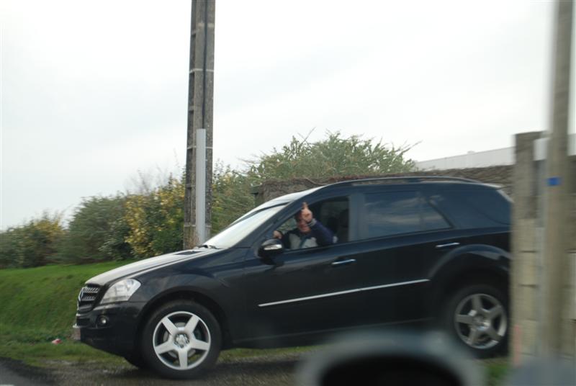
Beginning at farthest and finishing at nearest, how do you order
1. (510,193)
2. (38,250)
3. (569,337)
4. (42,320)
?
(38,250), (42,320), (510,193), (569,337)

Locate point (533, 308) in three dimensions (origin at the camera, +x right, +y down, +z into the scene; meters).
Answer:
(1.84, 0.87, 5.58)

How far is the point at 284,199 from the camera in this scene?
8094mm

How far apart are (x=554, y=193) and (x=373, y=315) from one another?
102 inches

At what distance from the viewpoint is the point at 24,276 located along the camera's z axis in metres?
17.7

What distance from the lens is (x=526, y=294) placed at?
5668mm

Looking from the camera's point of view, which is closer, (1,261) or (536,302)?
(536,302)

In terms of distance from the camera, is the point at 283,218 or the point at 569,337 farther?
the point at 283,218

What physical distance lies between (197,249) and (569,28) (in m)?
4.42

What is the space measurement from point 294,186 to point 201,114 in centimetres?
216

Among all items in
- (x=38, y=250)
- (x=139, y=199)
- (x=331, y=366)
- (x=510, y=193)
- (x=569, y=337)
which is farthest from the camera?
(x=38, y=250)

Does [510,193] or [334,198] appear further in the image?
[510,193]

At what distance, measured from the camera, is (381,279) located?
744 cm

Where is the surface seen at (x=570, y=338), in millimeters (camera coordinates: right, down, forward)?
(2059, 1057, 5418)

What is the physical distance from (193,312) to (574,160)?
3.68m

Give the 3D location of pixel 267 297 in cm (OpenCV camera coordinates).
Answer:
(-20, 102, 727)

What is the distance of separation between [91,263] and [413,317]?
13.0m

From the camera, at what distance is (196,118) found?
11.8m

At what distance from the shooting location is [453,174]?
1162 cm

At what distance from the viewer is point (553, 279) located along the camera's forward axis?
5.18m

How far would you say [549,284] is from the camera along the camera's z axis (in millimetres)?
5195

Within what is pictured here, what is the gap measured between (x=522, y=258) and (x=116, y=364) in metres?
4.85

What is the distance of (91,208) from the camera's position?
19516 millimetres
